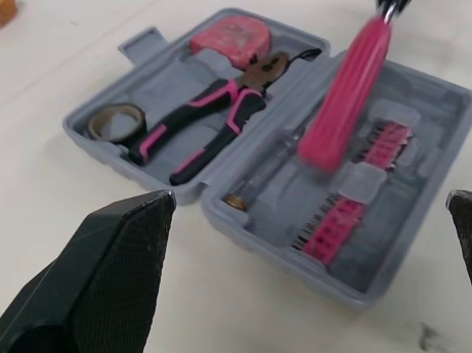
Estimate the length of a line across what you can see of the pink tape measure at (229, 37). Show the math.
Physical span: about 6.2 cm
Edges: (204, 29), (269, 51)
Span in pixels = sqrt((269 - 204)^2 + (51 - 29)^2) = 69 px
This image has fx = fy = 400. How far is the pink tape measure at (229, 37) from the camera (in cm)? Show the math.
Distance from the camera = focal length * physical span / span in pixels = 400 * 6.2 / 69 = 35.9 cm
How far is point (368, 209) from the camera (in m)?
0.246
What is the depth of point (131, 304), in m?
0.074
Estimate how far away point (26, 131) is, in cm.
30.2
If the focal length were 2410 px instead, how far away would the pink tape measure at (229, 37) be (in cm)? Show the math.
Distance from the camera = focal length * physical span / span in pixels = 2410 * 6.2 / 69 = 216.6 cm
